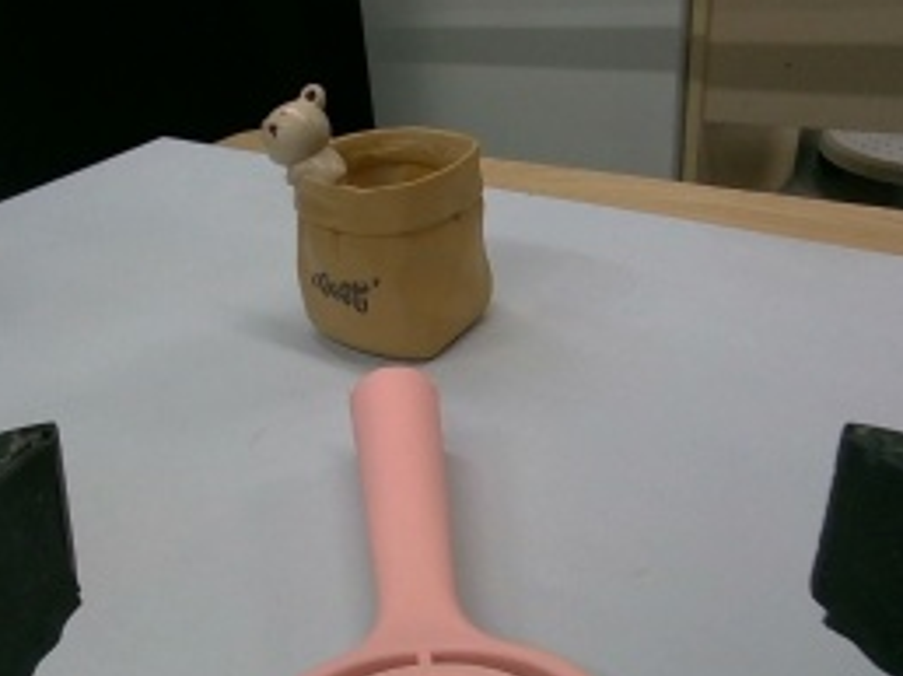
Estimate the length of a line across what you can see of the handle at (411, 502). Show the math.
Physical span ≈ 2.2 cm
Edge pixels: (366, 508), (446, 499)
Span in the image = sqrt((446 - 366)^2 + (508 - 499)^2) = 81 px
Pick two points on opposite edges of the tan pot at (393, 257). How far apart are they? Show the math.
Physical span ≈ 7.4 cm
Edge pixels: (300, 254), (481, 236)
Span in the image = sqrt((481 - 300)^2 + (254 - 236)^2) = 182 px
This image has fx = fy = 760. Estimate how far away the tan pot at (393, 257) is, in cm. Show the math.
Depth = focal length * physical span / span in the image = 760 * 7.4 / 182 = 30.9 cm
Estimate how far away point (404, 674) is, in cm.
16.2
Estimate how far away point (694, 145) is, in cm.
138.4
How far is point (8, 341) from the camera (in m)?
0.402
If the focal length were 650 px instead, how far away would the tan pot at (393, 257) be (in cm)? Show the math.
Depth = focal length * physical span / span in the image = 650 * 7.4 / 182 = 26.4 cm
